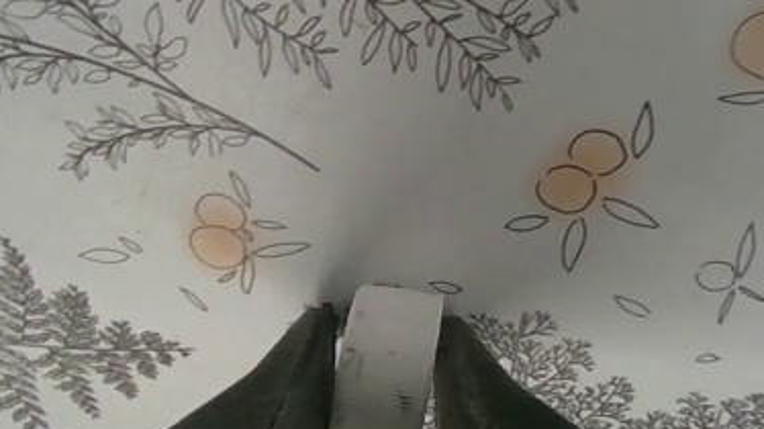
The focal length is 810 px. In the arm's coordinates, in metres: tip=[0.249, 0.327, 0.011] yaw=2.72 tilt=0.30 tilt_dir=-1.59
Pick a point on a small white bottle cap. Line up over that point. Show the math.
Small white bottle cap: pixel (385, 378)
Spot straight below the gripper: (382, 328)
Gap right in the picture ≈ 0.002 m
Gap up in the picture ≈ -0.001 m
Picture right, in the arm's axes = (cos(yaw), sin(yaw)) = (cos(2.72), sin(2.72)) = (-0.912, 0.409)
Picture up, in the arm's axes = (-sin(yaw), cos(yaw)) = (-0.409, -0.912)
Move = gap right · picture right + gap up · picture up = 0.002 · (-0.912, 0.409) + (-0.001) · (-0.409, -0.912) = (-0.001, 0.002) m
Goal = tip + move = (0.249, 0.327) + (-0.001, 0.002) = (0.248, 0.329) m
Distance to move = √((-0.001)² + 0.002²) = 0.002 m
Already lined up (within 0.02 m)? 0.002 < 0.02, so yes
